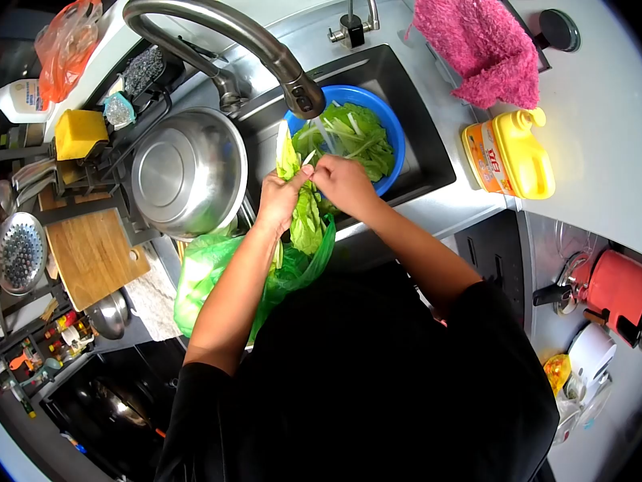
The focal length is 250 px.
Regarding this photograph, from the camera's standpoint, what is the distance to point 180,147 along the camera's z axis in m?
0.412

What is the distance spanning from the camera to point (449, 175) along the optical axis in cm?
49.4

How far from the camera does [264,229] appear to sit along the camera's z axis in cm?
38.1

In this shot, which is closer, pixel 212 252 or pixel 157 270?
pixel 212 252

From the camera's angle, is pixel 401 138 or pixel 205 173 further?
pixel 401 138

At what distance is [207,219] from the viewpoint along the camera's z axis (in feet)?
1.664

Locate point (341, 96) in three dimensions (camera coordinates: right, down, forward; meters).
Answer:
(0.059, -0.387, 0.580)

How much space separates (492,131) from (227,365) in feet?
1.817

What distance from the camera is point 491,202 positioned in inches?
18.71

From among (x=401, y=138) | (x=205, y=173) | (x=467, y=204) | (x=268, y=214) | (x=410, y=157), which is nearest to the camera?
(x=268, y=214)

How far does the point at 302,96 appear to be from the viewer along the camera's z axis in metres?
0.236

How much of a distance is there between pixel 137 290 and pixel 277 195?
2.035 ft

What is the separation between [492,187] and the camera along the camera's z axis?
480 mm

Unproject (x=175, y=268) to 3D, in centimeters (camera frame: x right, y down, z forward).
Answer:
(-40.6, 7.5, 60.2)

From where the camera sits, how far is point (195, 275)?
479mm

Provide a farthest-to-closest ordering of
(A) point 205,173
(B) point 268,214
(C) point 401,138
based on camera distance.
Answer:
1. (C) point 401,138
2. (A) point 205,173
3. (B) point 268,214

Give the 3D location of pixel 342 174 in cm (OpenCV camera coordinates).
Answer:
(3.4, -10.3, 37.7)

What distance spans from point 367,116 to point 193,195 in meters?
0.471

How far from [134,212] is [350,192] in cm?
58.2

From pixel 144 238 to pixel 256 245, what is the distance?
37.4 cm

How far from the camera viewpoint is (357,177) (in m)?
0.375

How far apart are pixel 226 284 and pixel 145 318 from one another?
577mm

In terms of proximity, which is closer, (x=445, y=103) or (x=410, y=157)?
(x=445, y=103)
